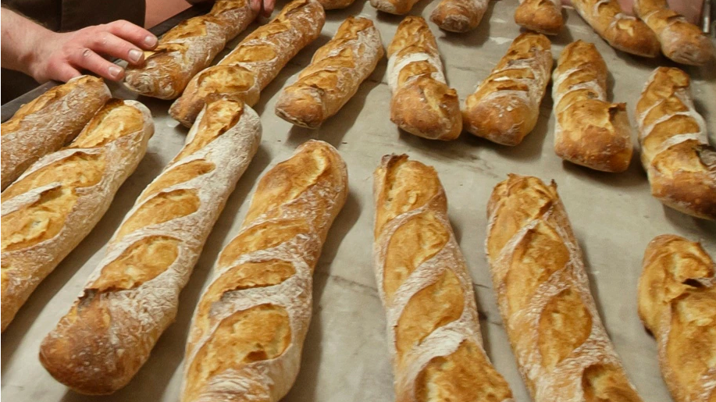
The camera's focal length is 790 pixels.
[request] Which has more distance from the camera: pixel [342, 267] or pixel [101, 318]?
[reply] I'd go with pixel [342, 267].
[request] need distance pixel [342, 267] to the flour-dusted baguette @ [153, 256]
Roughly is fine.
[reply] About 194 mm.
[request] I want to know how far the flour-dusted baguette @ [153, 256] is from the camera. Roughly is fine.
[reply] About 767 mm from the camera.
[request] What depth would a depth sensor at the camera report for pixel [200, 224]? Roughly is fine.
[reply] About 819 mm.
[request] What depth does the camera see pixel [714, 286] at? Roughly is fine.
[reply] I'd estimate 753 mm.
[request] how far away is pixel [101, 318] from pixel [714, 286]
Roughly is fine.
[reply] About 568 mm apart.
